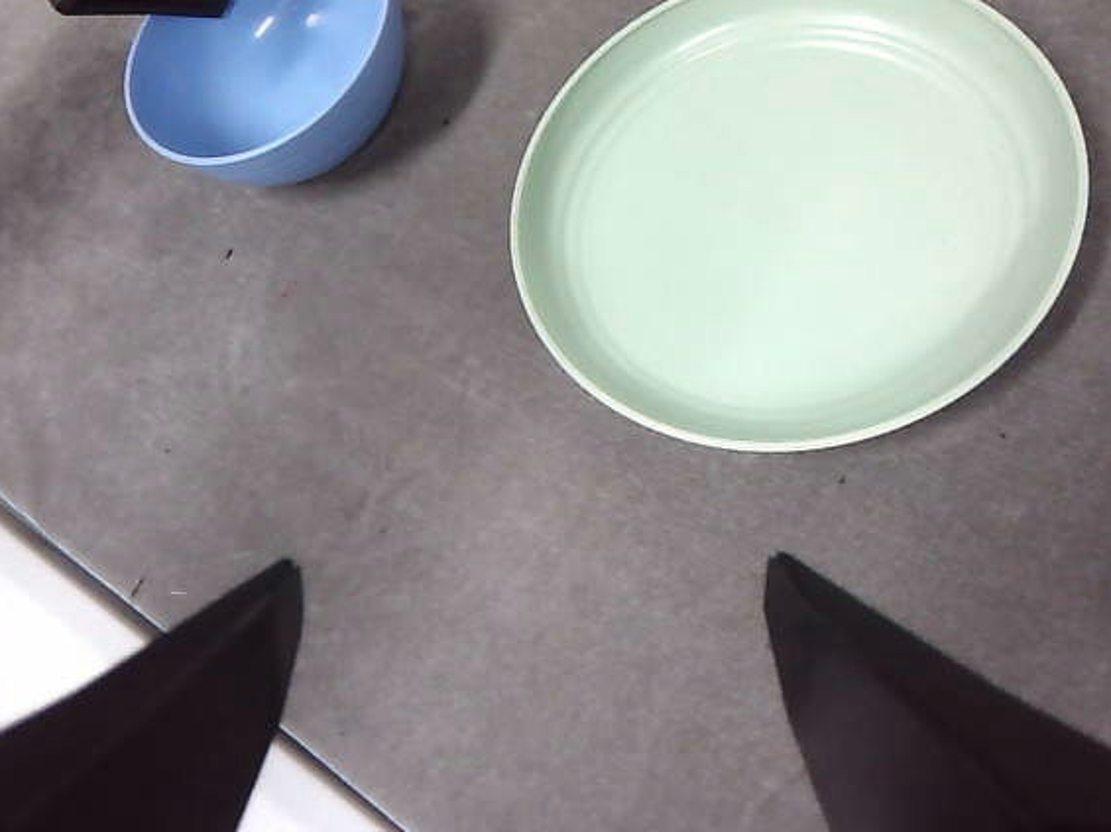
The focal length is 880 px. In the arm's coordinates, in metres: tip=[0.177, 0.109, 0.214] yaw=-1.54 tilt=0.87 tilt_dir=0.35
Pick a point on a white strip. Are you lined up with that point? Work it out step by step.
White strip: at (6, 652)
Where the gripper would land, going straight down: (742, 706)
Gap right in the image: about -0.307 m
Gap up in the image: about 0.028 m
Image right, in the arm's axes = (cos(yaw), sin(yaw)) = (cos(-1.54), sin(-1.54)) = (0.031, -1.000)
Image up, in the arm's axes = (-sin(yaw), cos(yaw)) = (1.000, 0.031)
Move = gap right * image right + gap up * image up = -0.307 * (0.031, -1.000) + 0.028 * (1.000, 0.031) = (0.018, 0.308) m
New position = tip + move = (0.177, 0.109) + (0.018, 0.308) = (0.195, 0.417) m
Length of the move = sqrt(0.018^2 + 0.308^2) = 0.309 m
Lined up (within 0.02 m)? 0.309 >= 0.02, so no
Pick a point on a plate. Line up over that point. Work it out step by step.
Plate: at (805, 199)
Where the gripper would land, going straight down: (742, 706)
Gap right in the image: about 0.043 m
Gap up in the image: about 0.181 m
Image right, in the arm's axes = (cos(yaw), sin(yaw)) = (cos(-1.54), sin(-1.54)) = (0.031, -1.000)
Image up, in the arm's axes = (-sin(yaw), cos(yaw)) = (1.000, 0.031)
Move = gap right * image right + gap up * image up = 0.043 * (0.031, -1.000) + 0.181 * (1.000, 0.031) = (0.182, -0.037) m
New position = tip + move = (0.177, 0.109) + (0.182, -0.037) = (0.359, 0.072) m
Length of the move = sqrt(0.182^2 + (-0.037)^2) = 0.186 m
Lined up to begin with (within 0.02 m)? 0.186 >= 0.02, so no
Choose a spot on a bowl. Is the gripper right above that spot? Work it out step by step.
Bowl: at (270, 42)
Where the gripper would land, going straight down: (742, 706)
Gap right in the image: about -0.203 m
Gap up in the image: about 0.321 m
Image right, in the arm's axes = (cos(yaw), sin(yaw)) = (cos(-1.54), sin(-1.54)) = (0.031, -1.000)
Image up, in the arm's axes = (-sin(yaw), cos(yaw)) = (1.000, 0.031)
Move = gap right * image right + gap up * image up = -0.203 * (0.031, -1.000) + 0.321 * (1.000, 0.031) = (0.315, 0.213) m
New position = tip + move = (0.177, 0.109) + (0.315, 0.213) = (0.492, 0.322) m
Length of the move = sqrt(0.315^2 + 0.213^2) = 0.380 m
Lined up (within 0.02 m)? 0.380 >= 0.02, so no
